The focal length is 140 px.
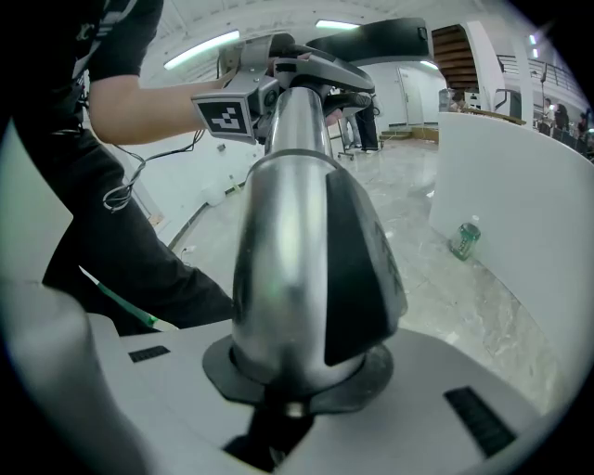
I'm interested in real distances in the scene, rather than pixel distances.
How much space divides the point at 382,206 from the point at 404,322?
809 mm

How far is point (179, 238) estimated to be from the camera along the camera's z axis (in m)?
2.16

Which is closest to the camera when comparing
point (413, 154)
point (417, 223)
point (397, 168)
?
point (417, 223)

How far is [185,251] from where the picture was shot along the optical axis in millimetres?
1714

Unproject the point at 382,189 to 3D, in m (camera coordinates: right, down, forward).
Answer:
(0.753, -0.445, 1.134)

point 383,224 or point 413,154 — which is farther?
point 413,154

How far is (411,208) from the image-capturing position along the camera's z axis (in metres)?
0.82

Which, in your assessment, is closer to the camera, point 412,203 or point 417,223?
point 417,223

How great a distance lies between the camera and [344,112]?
0.13 metres

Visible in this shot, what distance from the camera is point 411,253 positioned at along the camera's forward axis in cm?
58.1

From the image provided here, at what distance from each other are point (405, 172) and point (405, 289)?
148.6 cm

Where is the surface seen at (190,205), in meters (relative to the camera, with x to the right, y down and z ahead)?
(-2.249, -0.682, 2.428)

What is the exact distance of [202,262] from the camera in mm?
1368

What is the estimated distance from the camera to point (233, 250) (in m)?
1.34

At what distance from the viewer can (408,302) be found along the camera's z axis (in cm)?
43.3

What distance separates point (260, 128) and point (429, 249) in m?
0.83

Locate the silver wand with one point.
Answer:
(297, 241)

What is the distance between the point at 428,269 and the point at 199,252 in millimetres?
2121
